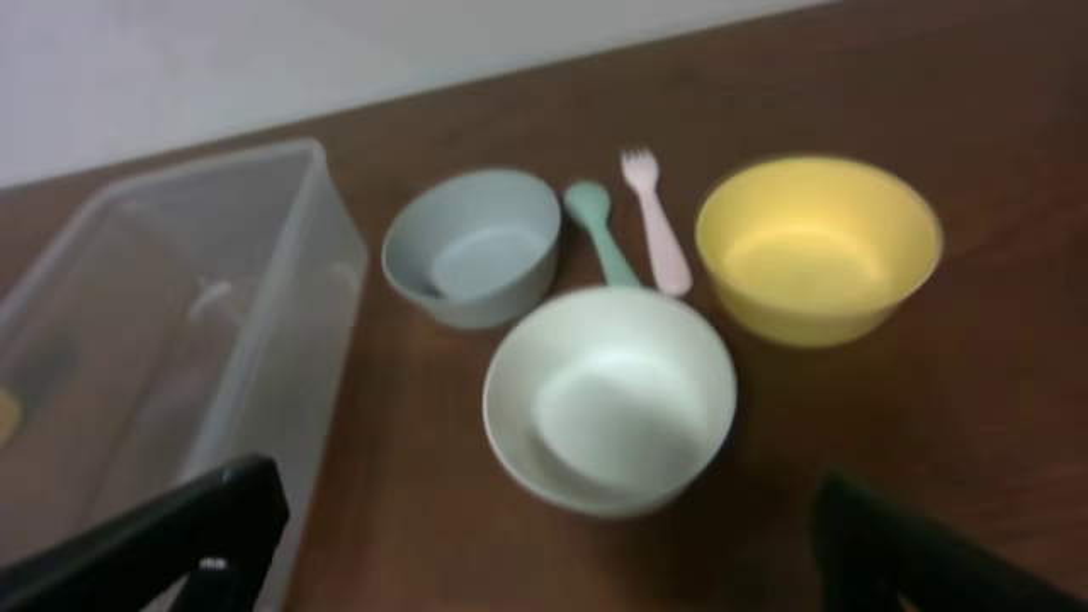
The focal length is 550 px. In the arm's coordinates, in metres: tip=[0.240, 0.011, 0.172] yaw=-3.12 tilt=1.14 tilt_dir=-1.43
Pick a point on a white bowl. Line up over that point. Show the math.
White bowl: at (609, 388)
Where the gripper would land: below the image
Error right in the image: about -0.006 m
Error up in the image: about 0.129 m
Image right, in the arm's axes = (cos(yaw), sin(yaw)) = (cos(-3.12), sin(-3.12)) = (-1.000, -0.022)
Image up, in the arm's axes = (-sin(yaw), cos(yaw)) = (0.022, -1.000)
Move = error right * image right + error up * image up = -0.006 * (-1.000, -0.022) + 0.129 * (0.022, -1.000) = (0.009, -0.129) m
New position = tip + move = (0.240, 0.011) + (0.009, -0.129) = (0.249, -0.118) m
Distance to move = sqrt(0.009^2 + (-0.129)^2) = 0.129 m
Lined up already (within 0.02 m)? 0.129 >= 0.02, so no
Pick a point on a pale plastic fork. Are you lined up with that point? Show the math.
Pale plastic fork: at (670, 269)
Where the gripper would land: below the image
Error right in the image: about 0.041 m
Error up in the image: about 0.209 m
Image right, in the arm's axes = (cos(yaw), sin(yaw)) = (cos(-3.12), sin(-3.12)) = (-1.000, -0.022)
Image up, in the arm's axes = (-sin(yaw), cos(yaw)) = (0.022, -1.000)
Move = error right * image right + error up * image up = 0.041 * (-1.000, -0.022) + 0.209 * (0.022, -1.000) = (-0.036, -0.210) m
New position = tip + move = (0.240, 0.011) + (-0.036, -0.210) = (0.204, -0.199) m
Distance to move = sqrt((-0.036)^2 + (-0.210)^2) = 0.213 m
Lined up (within 0.02 m)? 0.213 >= 0.02, so no
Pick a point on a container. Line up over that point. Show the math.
Container: at (179, 308)
Where the gripper would land: below the image
Error right in the image: about -0.328 m
Error up in the image: about 0.234 m
Image right, in the arm's axes = (cos(yaw), sin(yaw)) = (cos(-3.12), sin(-3.12)) = (-1.000, -0.022)
Image up, in the arm's axes = (-sin(yaw), cos(yaw)) = (0.022, -1.000)
Move = error right * image right + error up * image up = -0.328 * (-1.000, -0.022) + 0.234 * (0.022, -1.000) = (0.333, -0.227) m
New position = tip + move = (0.240, 0.011) + (0.333, -0.227) = (0.573, -0.216) m
Distance to move = sqrt(0.333^2 + (-0.227)^2) = 0.403 m
Lined up already (within 0.02 m)? 0.403 >= 0.02, so no
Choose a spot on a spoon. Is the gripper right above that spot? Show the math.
Spoon: at (587, 203)
Where the gripper would land: below the image
Error right in the image: about -0.009 m
Error up in the image: about 0.283 m
Image right, in the arm's axes = (cos(yaw), sin(yaw)) = (cos(-3.12), sin(-3.12)) = (-1.000, -0.022)
Image up, in the arm's axes = (-sin(yaw), cos(yaw)) = (0.022, -1.000)
Move = error right * image right + error up * image up = -0.009 * (-1.000, -0.022) + 0.283 * (0.022, -1.000) = (0.015, -0.283) m
New position = tip + move = (0.240, 0.011) + (0.015, -0.283) = (0.255, -0.272) m
Distance to move = sqrt(0.015^2 + (-0.283)^2) = 0.283 m
Lined up (within 0.02 m)? 0.283 >= 0.02, so no
